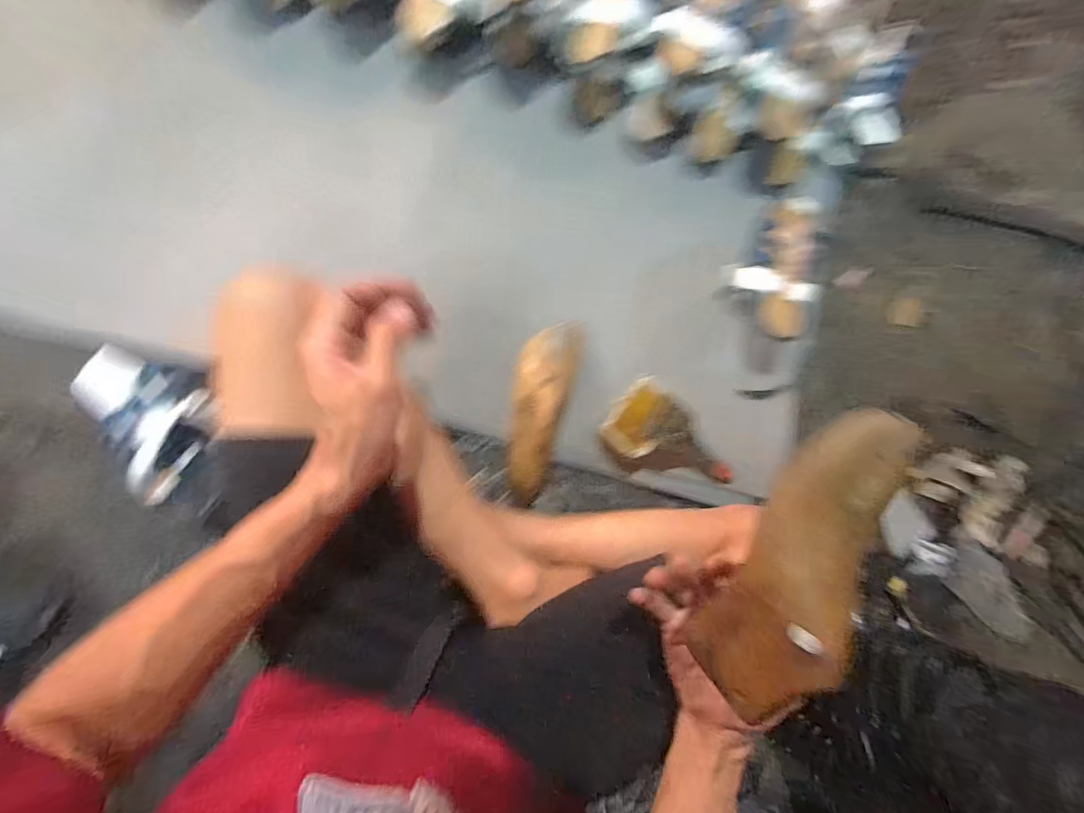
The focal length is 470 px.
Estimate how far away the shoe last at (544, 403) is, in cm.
62.8
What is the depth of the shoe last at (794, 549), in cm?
28.6
